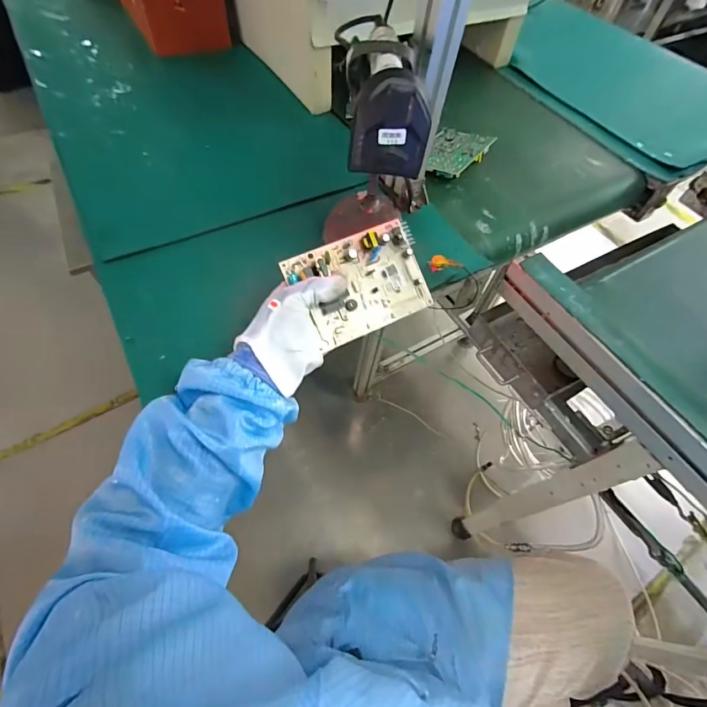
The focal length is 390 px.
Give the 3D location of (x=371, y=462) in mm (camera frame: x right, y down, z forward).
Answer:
(59, 359, 1280)

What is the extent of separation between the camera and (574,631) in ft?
1.555

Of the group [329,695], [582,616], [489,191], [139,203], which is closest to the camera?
[329,695]

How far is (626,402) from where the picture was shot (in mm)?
445

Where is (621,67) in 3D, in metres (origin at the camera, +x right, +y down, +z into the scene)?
(0.654, -0.699, 0.947)

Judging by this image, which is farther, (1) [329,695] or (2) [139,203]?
(2) [139,203]

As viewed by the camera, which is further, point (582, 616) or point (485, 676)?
point (582, 616)

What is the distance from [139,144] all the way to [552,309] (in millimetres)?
665

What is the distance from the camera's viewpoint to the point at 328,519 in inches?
50.48

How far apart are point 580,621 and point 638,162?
725 mm

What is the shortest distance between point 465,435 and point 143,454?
41.47 inches

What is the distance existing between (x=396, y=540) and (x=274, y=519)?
0.414 meters

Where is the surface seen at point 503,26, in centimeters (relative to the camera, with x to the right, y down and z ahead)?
(30.0, -65.4, 77.7)

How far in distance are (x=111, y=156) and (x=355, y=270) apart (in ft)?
1.497

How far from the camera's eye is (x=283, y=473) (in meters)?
1.346

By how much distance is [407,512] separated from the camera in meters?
1.197

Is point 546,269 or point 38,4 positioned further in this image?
point 38,4

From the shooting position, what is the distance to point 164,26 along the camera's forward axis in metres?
0.726

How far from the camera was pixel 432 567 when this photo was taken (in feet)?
1.737

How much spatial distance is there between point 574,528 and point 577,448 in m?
0.715

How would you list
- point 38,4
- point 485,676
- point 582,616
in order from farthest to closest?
point 38,4 > point 582,616 > point 485,676

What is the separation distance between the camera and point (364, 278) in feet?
1.341

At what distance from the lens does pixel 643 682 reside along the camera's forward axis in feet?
2.409
